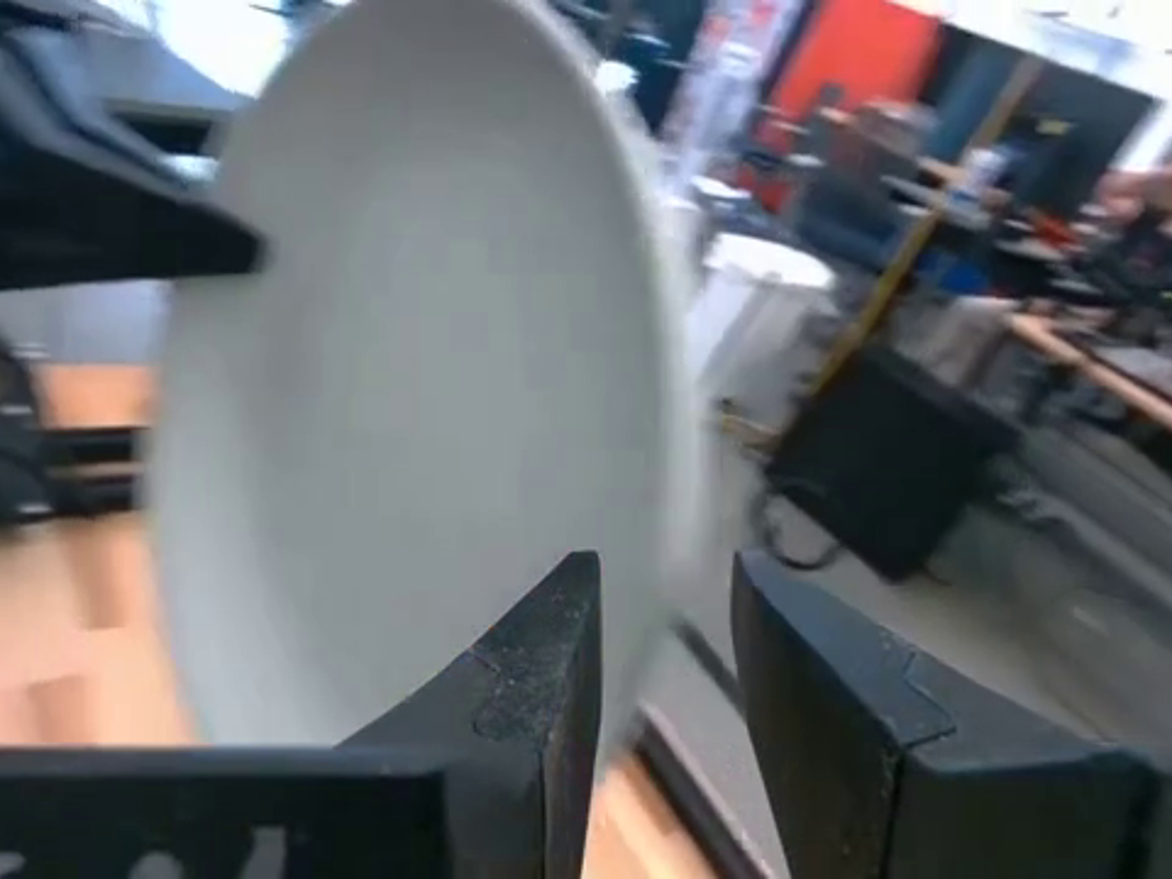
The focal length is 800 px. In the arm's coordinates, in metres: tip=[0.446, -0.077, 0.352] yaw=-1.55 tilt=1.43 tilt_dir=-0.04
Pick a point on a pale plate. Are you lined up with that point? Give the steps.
Pale plate: at (423, 430)
Going straight down, the gripper lands at: (632, 666)
Gap right in the image ~ -0.043 m
Gap up in the image ~ 0.084 m
Image right, in the arm's axes = (cos(yaw), sin(yaw)) = (cos(-1.55), sin(-1.55)) = (0.021, -1.000)
Image up, in the arm's axes = (-sin(yaw), cos(yaw)) = (1.000, 0.021)
Move = gap right * image right + gap up * image up = -0.043 * (0.021, -1.000) + 0.084 * (1.000, 0.021) = (0.083, 0.045) m
Target = tip + move = (0.446, -0.077) + (0.083, 0.045) = (0.529, -0.032) m
Length of the move = sqrt(0.083**2 + 0.045**2) = 0.094 m
Lined up (within 0.02 m)? 0.094 >= 0.02, so no
